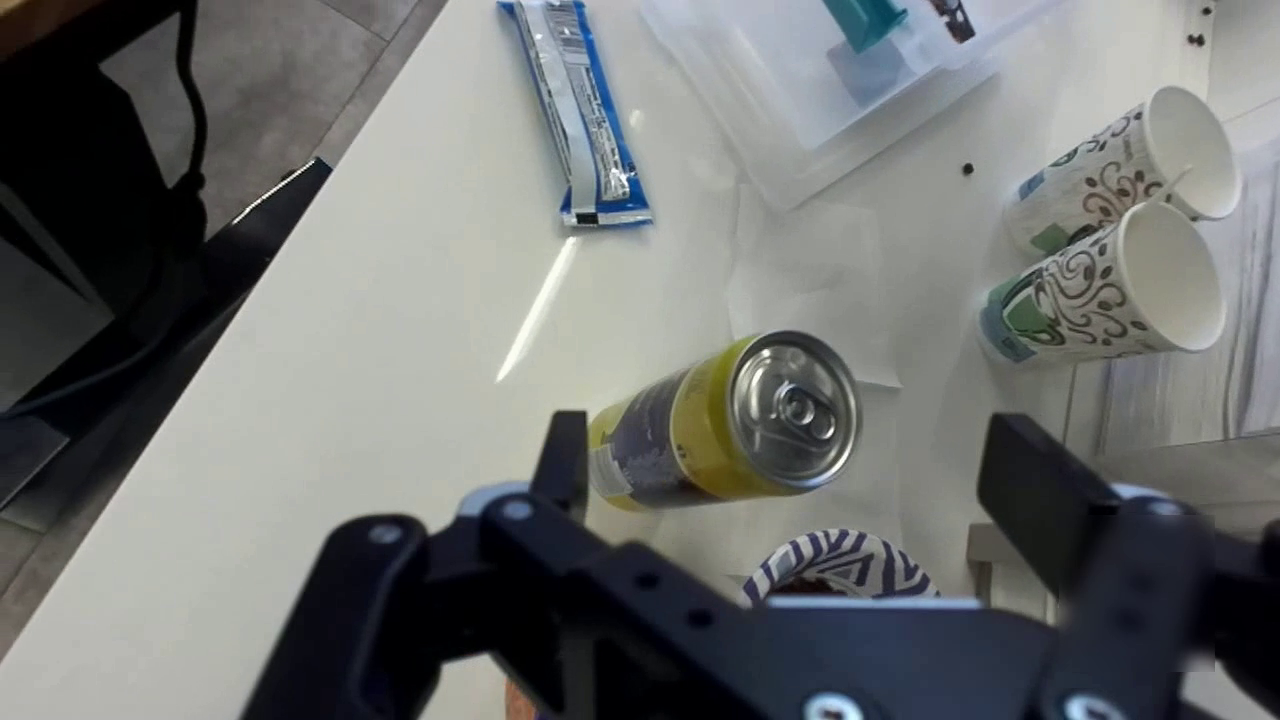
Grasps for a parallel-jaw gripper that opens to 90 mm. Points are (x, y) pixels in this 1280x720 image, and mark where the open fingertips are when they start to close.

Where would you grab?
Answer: [[717, 321], [778, 524]]

